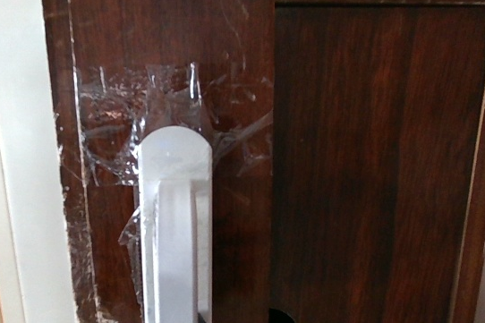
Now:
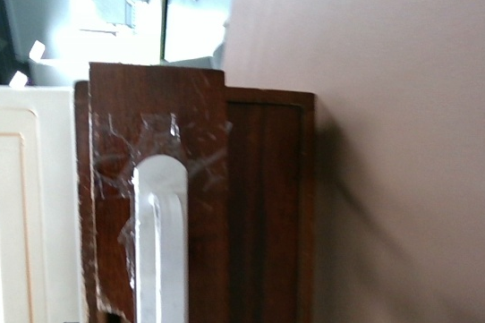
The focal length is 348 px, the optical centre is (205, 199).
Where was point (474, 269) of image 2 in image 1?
out of view
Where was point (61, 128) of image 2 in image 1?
[28, 68]
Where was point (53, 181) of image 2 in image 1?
[22, 160]
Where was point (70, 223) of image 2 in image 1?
[53, 229]
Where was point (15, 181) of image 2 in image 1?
out of view
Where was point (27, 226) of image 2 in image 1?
out of view
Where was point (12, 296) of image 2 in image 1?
out of view
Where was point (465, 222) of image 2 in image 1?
out of view
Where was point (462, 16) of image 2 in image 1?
out of view
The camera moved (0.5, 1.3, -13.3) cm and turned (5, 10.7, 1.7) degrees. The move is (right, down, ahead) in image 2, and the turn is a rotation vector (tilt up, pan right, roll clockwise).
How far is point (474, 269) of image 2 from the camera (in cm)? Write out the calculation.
Match in image 1: out of view, so can't triangulate
Estimated depth: about 13.8 cm
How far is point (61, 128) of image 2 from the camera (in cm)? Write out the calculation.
Match in image 1: (28, 68)
Lens distortion: small
Without the rotation = (28, 68) rotated by (-5, -10.7, -1.7) degrees = (-60, 95)
Shift in x = -60 - 61 = -121 px
Pixels from centre = -60 - 205 = -265 px
Depth = (focal length * move right - pixels from centre * move ahead) / shift = (348 * 0.5 - (-265) * (-13.3)) / (-121) = (174 - 3524.5) / (-121) = -3350.5 / (-121) = 27.7 cm
